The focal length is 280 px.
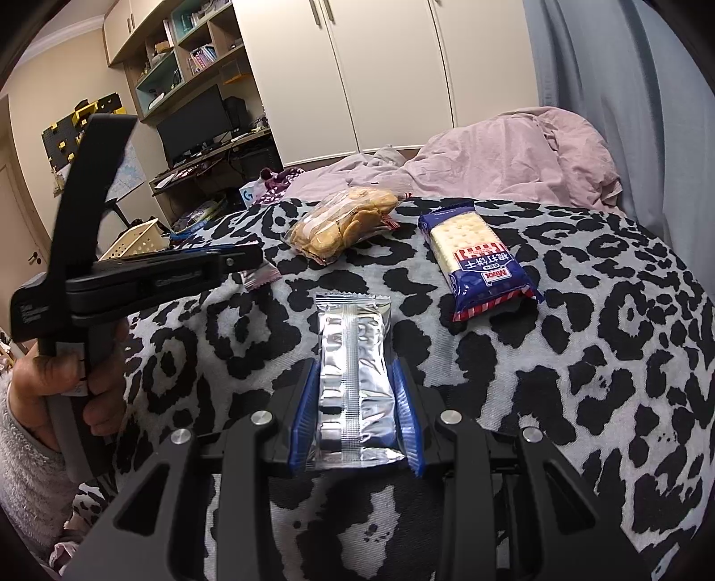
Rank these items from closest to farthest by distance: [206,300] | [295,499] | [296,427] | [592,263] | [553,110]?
[296,427], [295,499], [592,263], [206,300], [553,110]

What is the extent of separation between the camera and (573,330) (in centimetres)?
12.6

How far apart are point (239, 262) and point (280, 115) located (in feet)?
4.407

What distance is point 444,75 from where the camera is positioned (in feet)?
2.660

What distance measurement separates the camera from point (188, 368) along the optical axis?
0.167m

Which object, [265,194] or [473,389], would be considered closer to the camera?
[473,389]

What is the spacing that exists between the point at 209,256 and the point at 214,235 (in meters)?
0.258

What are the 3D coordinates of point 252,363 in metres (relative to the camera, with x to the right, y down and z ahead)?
(-0.066, 0.043, 0.161)

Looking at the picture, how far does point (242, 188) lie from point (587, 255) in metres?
1.599

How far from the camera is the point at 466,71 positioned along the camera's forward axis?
763 mm

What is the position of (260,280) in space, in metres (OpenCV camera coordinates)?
(-0.074, -0.011, 0.205)

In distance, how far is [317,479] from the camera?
10.2 cm

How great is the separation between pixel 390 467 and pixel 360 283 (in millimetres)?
129

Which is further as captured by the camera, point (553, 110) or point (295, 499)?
point (553, 110)

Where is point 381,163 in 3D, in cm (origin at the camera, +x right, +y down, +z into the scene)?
(9.4, -50.2, 96.2)

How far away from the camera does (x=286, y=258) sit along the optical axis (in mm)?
247

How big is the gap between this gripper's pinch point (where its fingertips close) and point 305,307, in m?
0.077

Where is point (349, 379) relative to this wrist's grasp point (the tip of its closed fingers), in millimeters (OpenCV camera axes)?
(-4, -2, -21)

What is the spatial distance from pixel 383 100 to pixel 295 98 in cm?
43.4

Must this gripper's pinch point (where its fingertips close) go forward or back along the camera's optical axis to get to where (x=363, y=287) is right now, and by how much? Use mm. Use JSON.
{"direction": "forward", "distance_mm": 65}

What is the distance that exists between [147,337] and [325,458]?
22.4cm

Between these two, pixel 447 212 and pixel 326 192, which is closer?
pixel 447 212

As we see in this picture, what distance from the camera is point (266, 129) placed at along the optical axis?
4.240ft

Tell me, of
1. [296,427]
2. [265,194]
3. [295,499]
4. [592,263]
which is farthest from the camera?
[265,194]

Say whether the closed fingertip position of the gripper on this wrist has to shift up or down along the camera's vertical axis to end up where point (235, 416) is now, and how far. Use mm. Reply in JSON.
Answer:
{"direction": "down", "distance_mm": 32}

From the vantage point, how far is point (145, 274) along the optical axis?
93 millimetres

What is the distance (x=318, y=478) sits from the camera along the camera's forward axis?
0.102 m
